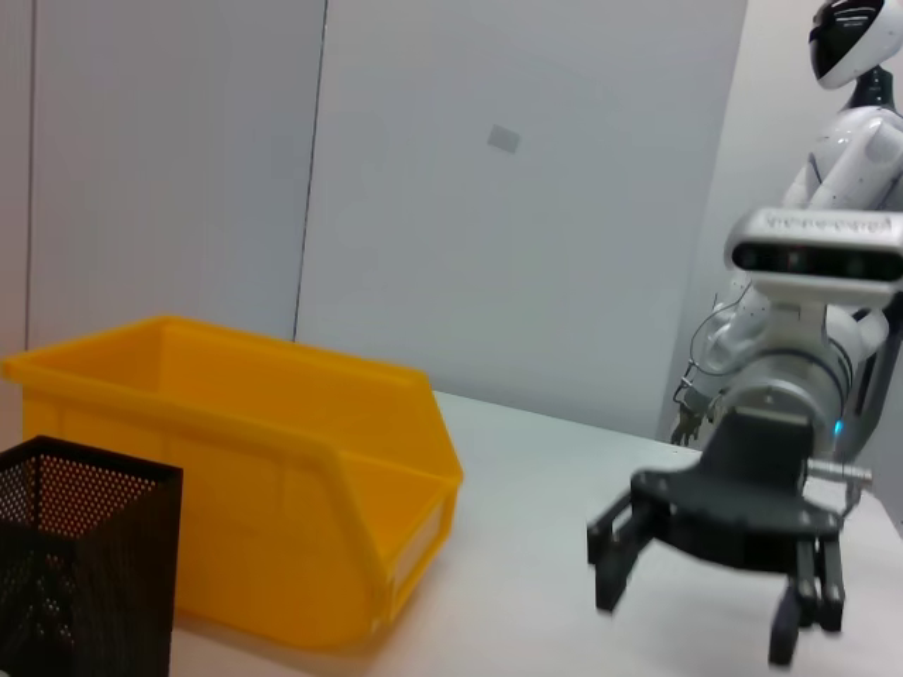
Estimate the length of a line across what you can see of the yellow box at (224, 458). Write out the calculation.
Real span: about 17.5 cm
Edge pixels: (190, 612), (252, 335)
Span in pixels = sqrt((252 - 190)^2 + (612 - 335)^2) = 284 px
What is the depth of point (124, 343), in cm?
52.3
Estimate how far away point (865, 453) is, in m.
1.99
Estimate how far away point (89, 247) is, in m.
0.59
